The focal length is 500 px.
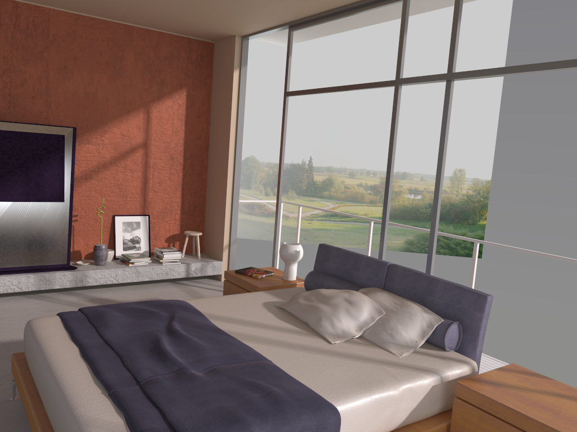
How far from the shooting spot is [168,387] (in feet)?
7.59

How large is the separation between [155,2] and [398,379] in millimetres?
4344

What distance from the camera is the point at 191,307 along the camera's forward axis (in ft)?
11.7

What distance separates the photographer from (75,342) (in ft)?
9.26

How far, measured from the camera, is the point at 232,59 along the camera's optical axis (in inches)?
249

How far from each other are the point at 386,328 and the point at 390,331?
4cm

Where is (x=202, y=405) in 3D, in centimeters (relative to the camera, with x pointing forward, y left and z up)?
(217, 38, -83)

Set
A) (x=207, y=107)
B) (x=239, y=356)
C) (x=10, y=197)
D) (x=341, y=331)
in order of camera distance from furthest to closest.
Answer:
(x=207, y=107) → (x=10, y=197) → (x=341, y=331) → (x=239, y=356)

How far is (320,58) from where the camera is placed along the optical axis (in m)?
22.6

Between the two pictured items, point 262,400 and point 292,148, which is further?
point 292,148

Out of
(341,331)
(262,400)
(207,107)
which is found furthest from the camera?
(207,107)

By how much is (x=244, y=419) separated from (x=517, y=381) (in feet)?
5.25

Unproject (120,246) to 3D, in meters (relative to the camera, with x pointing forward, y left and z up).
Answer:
(6.27, 2.10, -0.38)

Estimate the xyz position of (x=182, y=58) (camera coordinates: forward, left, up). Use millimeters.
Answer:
(6481, 1370, 2050)

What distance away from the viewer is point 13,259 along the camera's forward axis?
523 centimetres

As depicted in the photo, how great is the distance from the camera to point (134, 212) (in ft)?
21.0

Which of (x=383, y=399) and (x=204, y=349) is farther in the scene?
(x=204, y=349)

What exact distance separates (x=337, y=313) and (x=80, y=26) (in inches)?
181

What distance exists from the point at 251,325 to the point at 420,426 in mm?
1223

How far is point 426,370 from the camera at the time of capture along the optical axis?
2808 mm

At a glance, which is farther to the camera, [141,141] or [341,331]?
[141,141]

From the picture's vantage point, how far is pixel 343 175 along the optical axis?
23130 millimetres

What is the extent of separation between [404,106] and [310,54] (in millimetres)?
4860
